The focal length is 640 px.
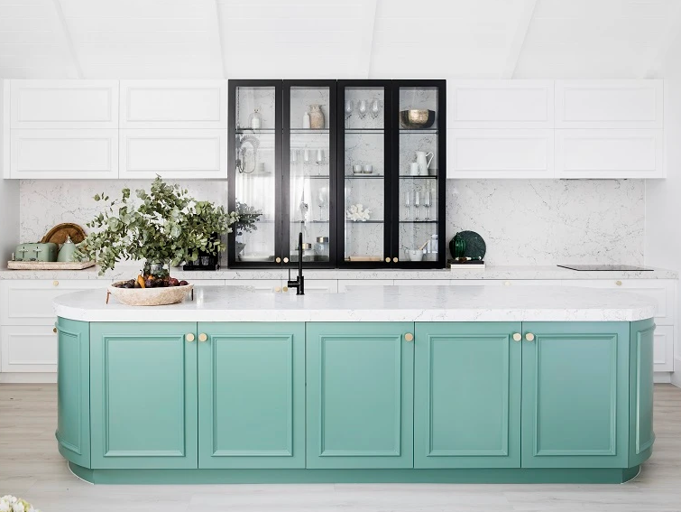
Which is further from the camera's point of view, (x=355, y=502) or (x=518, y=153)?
(x=518, y=153)

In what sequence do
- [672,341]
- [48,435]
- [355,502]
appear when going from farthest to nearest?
[672,341] → [48,435] → [355,502]

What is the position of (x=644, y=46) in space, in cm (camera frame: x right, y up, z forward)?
(229, 158, 484)

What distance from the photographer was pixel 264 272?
4806 mm

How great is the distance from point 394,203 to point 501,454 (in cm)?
243

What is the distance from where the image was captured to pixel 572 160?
4.99m

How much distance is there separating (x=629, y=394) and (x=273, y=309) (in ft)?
5.37

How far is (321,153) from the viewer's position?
194 inches

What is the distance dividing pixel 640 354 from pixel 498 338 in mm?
657

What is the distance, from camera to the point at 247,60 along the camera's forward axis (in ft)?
16.0

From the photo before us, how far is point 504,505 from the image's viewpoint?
2744 millimetres

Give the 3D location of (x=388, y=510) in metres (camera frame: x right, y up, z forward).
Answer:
(0.20, -1.07, 2.70)

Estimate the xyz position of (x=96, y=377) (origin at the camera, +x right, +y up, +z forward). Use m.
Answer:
(-1.08, -0.54, 2.87)

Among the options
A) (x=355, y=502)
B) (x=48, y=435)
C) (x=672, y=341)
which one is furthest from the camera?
(x=672, y=341)

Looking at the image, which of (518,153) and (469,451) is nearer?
(469,451)

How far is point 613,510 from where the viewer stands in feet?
8.82

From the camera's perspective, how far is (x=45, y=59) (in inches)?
190

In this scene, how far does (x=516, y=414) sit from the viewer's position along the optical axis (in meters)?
2.88

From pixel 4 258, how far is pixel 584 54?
474 centimetres

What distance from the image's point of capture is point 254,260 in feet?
16.3

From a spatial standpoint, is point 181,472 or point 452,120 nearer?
point 181,472

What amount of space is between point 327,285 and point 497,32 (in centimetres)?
225

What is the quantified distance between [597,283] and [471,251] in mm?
1030
